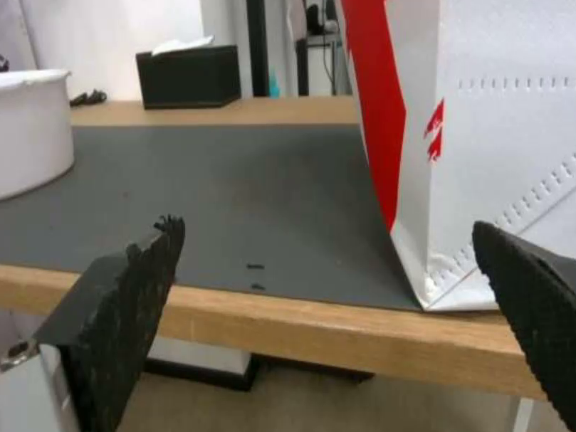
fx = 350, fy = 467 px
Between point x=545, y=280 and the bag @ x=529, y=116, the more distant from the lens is the bag @ x=529, y=116.
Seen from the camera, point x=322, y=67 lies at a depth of 1979 mm.
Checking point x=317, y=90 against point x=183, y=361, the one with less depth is point x=183, y=361.
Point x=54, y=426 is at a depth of 63 mm.
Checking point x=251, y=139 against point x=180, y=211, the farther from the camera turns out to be point x=251, y=139.
